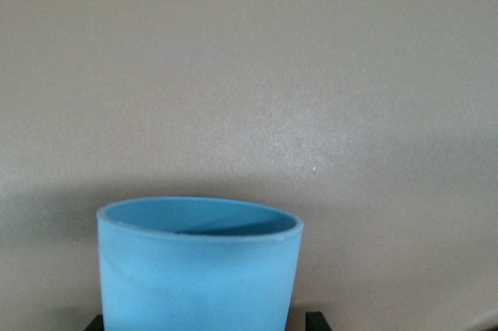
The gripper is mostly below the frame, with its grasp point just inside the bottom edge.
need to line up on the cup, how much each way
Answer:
left: 0.1 centimetres; up: 4.5 centimetres
